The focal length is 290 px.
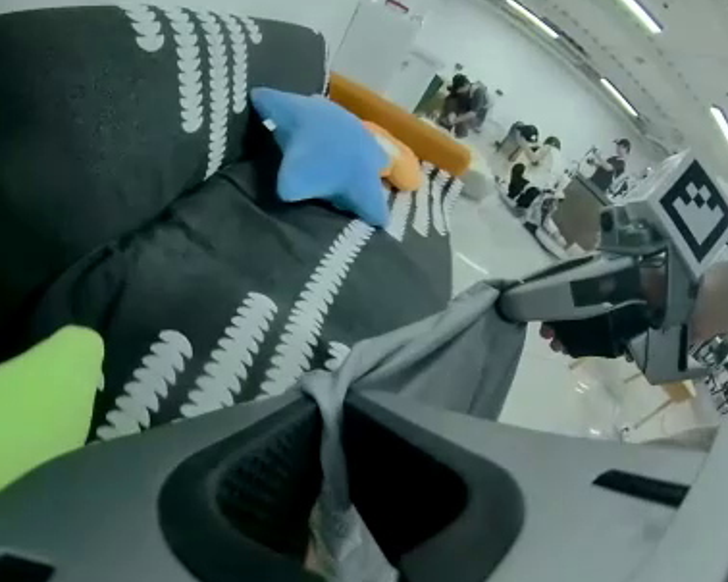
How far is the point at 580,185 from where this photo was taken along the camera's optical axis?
2.913 meters

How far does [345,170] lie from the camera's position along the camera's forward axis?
47.7 cm

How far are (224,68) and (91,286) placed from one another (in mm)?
394

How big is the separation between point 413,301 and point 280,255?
0.821ft

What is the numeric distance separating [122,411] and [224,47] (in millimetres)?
529

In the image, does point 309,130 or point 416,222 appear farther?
point 416,222

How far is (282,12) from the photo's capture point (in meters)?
0.518

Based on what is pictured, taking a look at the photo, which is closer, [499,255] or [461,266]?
[461,266]

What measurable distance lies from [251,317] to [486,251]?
1.921m

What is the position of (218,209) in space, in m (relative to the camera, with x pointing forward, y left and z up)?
(0.415, 0.231, 0.127)

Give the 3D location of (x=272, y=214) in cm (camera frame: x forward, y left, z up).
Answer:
(47.0, 15.7, 12.9)

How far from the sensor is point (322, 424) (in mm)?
105

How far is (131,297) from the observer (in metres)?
0.282

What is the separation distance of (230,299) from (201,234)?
12.0 cm

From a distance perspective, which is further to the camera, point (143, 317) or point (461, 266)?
point (461, 266)

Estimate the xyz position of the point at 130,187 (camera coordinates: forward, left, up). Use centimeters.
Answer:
(29.6, 30.7, 12.8)

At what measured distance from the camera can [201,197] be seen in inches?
16.19

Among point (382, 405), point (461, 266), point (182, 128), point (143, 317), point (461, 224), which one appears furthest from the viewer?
point (461, 224)

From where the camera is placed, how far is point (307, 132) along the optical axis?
0.436 m

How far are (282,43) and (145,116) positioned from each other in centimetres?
42.5

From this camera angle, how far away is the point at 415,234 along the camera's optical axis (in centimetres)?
69.7

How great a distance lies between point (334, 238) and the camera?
0.506 metres

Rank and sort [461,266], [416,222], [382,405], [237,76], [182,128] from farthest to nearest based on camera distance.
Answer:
[461,266] → [416,222] → [237,76] → [182,128] → [382,405]
